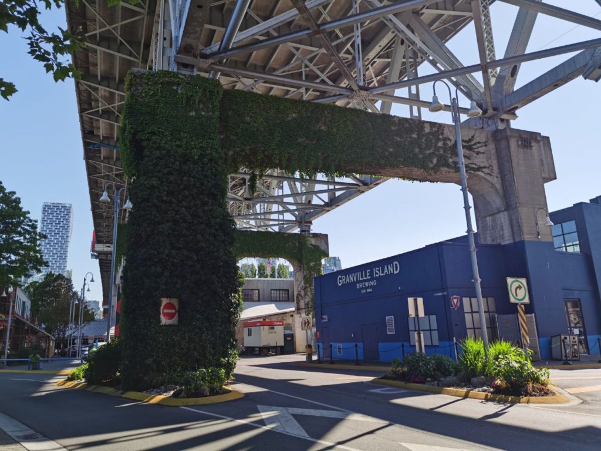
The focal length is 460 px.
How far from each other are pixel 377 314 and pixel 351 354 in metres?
3.94

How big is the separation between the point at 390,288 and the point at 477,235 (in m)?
5.27

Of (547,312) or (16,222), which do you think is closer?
(547,312)

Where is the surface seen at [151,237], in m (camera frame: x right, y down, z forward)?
(-4.45, 0.36, 13.63)

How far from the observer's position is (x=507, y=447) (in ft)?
21.2

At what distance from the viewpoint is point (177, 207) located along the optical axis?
555 inches

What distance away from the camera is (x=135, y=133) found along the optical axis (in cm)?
1457

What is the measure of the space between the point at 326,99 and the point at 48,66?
14.9 meters

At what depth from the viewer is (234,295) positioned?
14.3 m

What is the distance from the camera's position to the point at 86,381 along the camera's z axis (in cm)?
1548

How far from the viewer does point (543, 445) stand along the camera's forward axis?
653 centimetres

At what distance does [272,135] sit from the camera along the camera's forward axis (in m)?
17.4

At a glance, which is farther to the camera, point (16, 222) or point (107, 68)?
point (16, 222)

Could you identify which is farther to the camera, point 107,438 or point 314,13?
point 314,13

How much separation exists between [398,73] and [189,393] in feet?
62.9

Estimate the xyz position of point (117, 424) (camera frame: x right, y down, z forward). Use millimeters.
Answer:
(-3278, 3562, 8148)

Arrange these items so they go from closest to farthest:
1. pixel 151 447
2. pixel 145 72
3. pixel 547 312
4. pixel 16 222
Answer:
pixel 151 447 < pixel 145 72 < pixel 547 312 < pixel 16 222

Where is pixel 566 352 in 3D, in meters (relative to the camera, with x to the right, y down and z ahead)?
(10.92, 5.20, 18.75)

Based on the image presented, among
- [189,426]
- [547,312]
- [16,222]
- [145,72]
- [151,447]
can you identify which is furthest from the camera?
[16,222]

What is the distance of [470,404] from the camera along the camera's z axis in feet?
33.8

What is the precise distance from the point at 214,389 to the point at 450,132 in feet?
51.8

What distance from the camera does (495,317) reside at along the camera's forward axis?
67.6 ft

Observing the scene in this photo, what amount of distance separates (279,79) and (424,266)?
35.9ft
